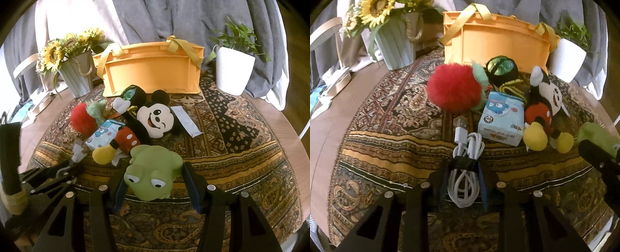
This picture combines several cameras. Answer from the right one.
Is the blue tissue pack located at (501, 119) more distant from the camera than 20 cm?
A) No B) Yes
A

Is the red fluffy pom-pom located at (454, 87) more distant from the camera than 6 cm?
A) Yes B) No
A

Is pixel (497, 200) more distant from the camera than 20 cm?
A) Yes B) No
B

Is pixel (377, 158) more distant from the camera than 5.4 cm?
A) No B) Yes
B

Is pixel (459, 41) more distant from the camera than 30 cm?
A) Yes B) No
B

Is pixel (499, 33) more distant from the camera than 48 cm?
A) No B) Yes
A

